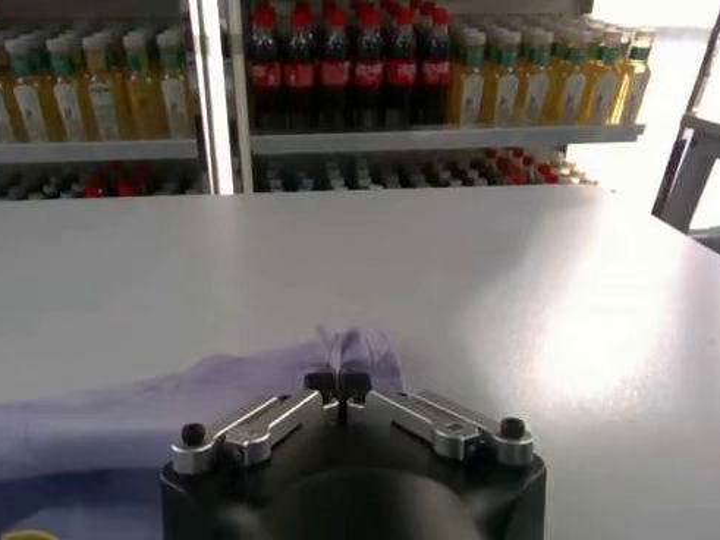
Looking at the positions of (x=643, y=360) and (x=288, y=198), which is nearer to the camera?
(x=643, y=360)

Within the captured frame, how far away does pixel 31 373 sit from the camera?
27.4 centimetres

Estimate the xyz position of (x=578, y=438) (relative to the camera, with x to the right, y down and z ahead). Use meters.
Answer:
(0.114, 0.088, 0.258)

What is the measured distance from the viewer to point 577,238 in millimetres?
465

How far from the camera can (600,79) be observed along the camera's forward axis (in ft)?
3.505

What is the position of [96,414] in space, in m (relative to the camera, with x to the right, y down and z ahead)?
(-0.135, 0.074, 0.235)

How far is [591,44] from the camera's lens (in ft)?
3.440

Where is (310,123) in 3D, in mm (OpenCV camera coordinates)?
(-110, -318, 1043)

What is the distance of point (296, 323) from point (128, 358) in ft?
0.363

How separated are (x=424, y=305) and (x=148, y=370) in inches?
7.64

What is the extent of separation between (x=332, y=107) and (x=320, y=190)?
0.217 metres

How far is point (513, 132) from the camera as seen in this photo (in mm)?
1074

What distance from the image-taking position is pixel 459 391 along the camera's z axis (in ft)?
0.930

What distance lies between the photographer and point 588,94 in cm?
108.7

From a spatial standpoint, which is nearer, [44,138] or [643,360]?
[643,360]

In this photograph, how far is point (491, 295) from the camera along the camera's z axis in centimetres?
37.4

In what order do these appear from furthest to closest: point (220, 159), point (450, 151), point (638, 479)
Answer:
point (450, 151) → point (220, 159) → point (638, 479)

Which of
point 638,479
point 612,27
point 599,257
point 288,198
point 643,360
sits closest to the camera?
point 638,479

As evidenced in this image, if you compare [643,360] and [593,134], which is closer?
[643,360]

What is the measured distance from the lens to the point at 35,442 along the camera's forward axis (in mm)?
234

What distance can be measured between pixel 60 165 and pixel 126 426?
1212mm

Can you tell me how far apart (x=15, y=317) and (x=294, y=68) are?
2.639 feet

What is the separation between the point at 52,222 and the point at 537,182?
102.8cm
